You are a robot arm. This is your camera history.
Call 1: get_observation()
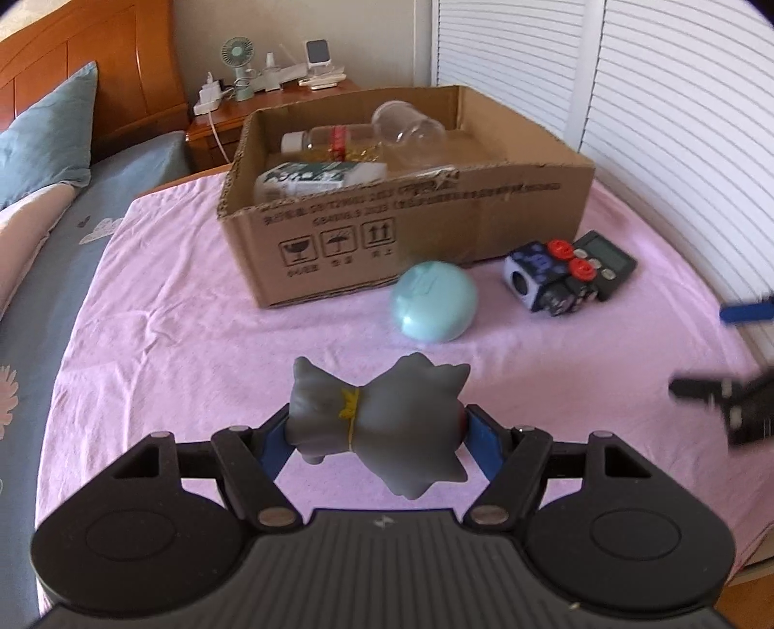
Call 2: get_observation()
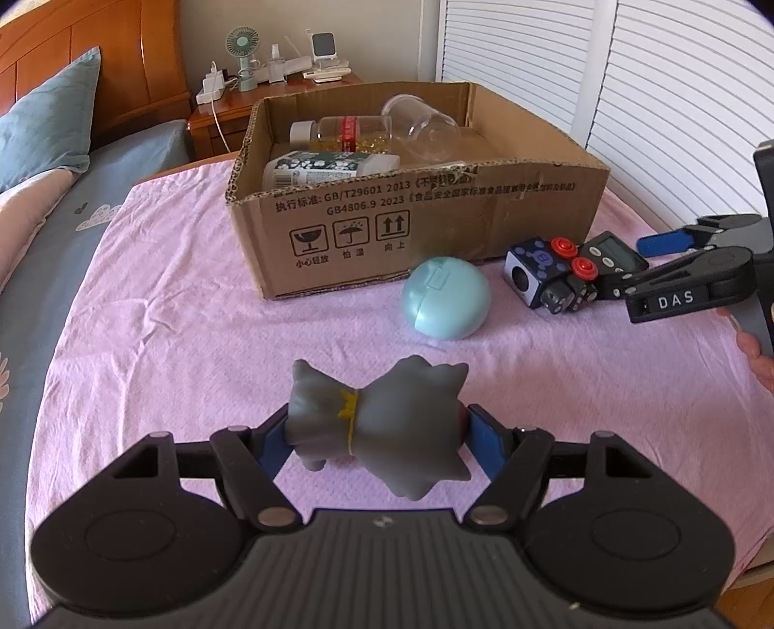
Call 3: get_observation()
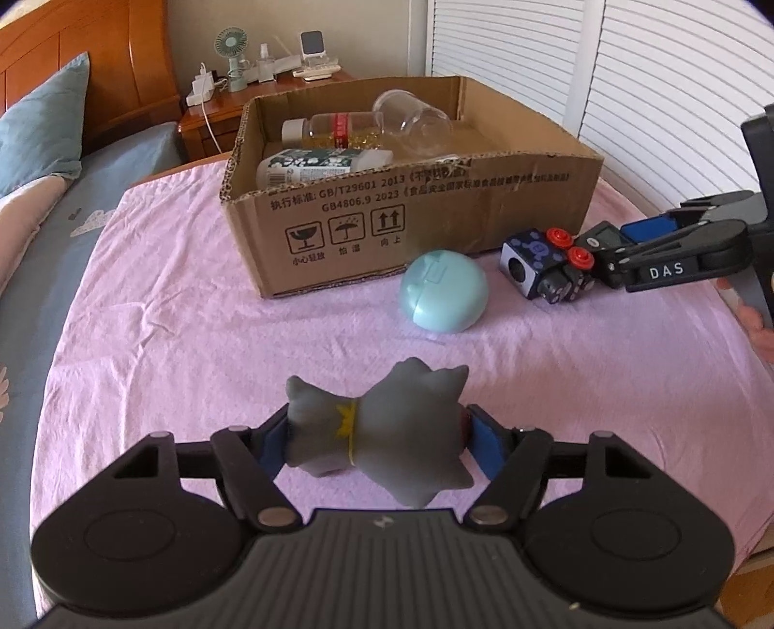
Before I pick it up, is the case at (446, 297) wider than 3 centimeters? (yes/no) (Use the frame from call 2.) yes
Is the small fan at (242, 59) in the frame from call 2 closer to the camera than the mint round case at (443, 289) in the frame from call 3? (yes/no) no
